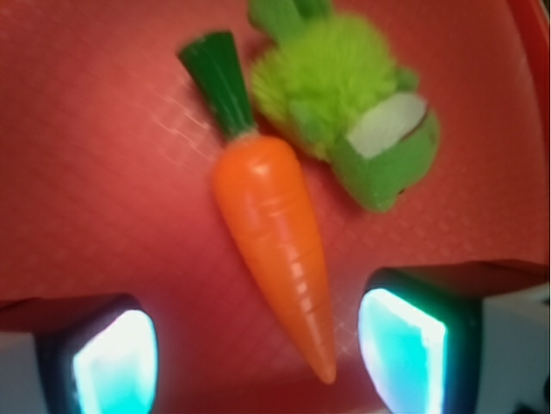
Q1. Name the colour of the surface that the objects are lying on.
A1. The surface is red.

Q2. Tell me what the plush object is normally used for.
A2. Playing with

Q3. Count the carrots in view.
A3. One carrot

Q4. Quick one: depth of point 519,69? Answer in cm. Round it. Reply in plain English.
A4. Point 519,69 appears at a camera distance of 12 cm.

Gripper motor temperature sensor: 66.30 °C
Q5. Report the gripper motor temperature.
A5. 66.30 °C

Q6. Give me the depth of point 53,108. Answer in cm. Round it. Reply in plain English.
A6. From the look of it, point 53,108 is 10 cm from the camera.

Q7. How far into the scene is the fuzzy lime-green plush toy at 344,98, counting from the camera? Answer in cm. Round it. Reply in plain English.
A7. Seen from the camera, the fuzzy lime-green plush toy at 344,98 lies at a depth of 8 cm.

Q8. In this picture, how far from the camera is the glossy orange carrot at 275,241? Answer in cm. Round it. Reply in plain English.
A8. The camera is separated from the glossy orange carrot at 275,241 by 9 cm.

